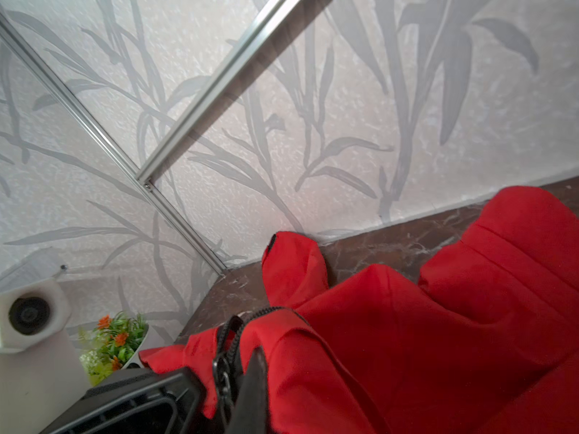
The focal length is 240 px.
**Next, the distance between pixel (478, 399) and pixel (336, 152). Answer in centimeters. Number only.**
38.0

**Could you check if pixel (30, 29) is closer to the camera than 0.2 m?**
no

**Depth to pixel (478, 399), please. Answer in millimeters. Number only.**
192

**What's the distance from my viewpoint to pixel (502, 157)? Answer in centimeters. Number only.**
39.3

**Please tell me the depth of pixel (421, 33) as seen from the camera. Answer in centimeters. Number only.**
34.5

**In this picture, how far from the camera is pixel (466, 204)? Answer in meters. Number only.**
0.422

